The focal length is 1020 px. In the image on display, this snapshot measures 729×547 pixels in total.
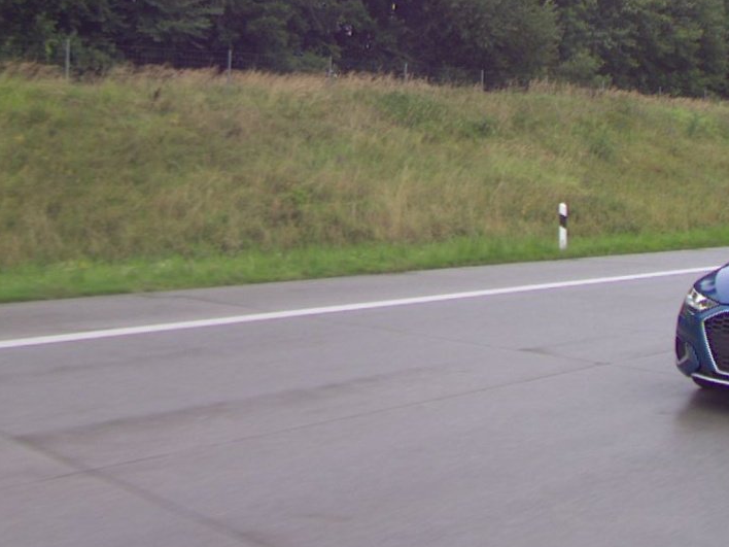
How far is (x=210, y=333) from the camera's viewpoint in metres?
9.74

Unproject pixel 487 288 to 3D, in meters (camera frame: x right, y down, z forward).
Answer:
(1.63, 0.18, 14.07)

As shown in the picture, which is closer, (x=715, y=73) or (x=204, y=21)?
(x=204, y=21)

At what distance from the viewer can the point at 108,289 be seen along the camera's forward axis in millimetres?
12972

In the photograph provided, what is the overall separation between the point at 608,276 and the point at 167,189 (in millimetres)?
8658

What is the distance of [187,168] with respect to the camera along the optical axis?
2124cm

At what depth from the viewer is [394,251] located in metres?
17.7

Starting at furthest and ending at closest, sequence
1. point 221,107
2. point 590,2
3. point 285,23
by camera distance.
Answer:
1. point 590,2
2. point 285,23
3. point 221,107

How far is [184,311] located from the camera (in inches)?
441

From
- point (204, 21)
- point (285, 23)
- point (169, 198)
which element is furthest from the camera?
point (285, 23)

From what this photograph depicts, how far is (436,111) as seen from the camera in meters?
32.4

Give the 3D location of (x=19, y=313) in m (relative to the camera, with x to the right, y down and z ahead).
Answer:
(-3.76, 0.43, 10.91)

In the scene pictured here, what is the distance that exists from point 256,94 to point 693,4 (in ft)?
173

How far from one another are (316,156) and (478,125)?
946cm

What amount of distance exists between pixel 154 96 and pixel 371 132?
22.2 ft

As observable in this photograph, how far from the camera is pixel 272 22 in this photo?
3710 cm

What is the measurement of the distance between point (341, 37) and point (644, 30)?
77.7 ft

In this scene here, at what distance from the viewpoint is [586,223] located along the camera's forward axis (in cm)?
2730

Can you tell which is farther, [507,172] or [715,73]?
[715,73]

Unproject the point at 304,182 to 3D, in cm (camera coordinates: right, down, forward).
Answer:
(-136, -193, 2260)

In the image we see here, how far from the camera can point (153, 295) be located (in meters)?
12.6

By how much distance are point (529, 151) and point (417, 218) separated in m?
10.1
